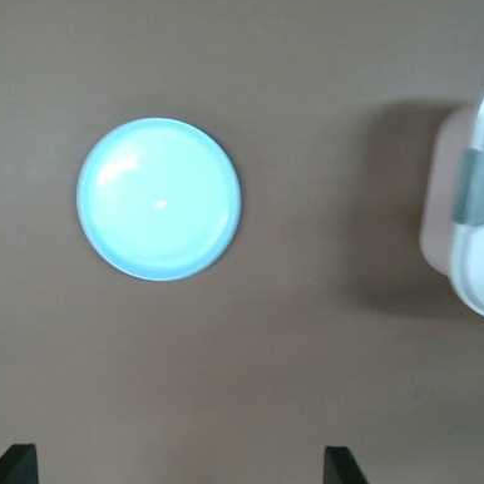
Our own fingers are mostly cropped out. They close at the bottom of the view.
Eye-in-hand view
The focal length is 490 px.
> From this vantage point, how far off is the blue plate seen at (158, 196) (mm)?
around 571 mm
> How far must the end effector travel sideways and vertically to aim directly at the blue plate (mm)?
52 mm to the left, then 136 mm up
